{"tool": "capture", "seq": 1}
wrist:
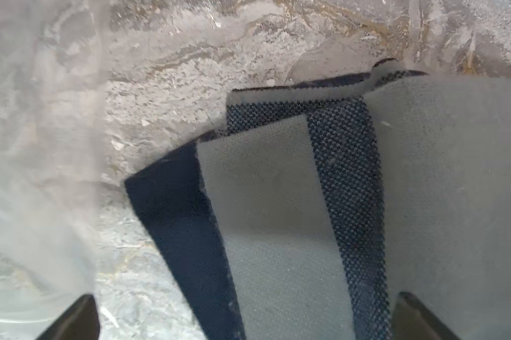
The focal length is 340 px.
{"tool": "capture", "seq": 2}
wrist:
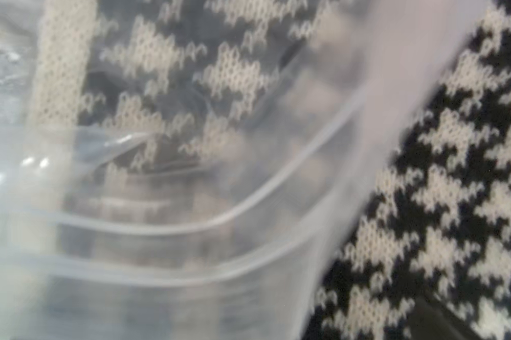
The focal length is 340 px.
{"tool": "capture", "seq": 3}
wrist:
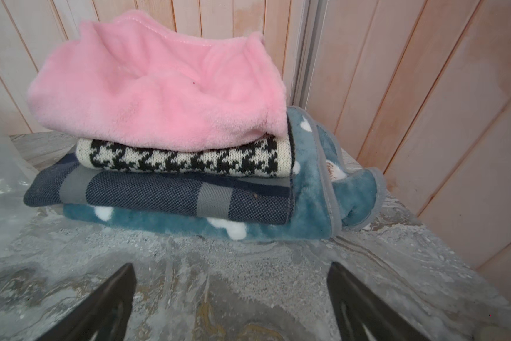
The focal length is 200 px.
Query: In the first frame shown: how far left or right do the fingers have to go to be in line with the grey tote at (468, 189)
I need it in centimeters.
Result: 9.1 to the right
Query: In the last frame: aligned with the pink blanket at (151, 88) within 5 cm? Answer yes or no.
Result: No
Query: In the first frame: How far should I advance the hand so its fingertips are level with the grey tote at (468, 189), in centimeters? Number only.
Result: 5.5
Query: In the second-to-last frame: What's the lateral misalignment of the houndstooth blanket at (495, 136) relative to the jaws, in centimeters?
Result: 10.4 to the right
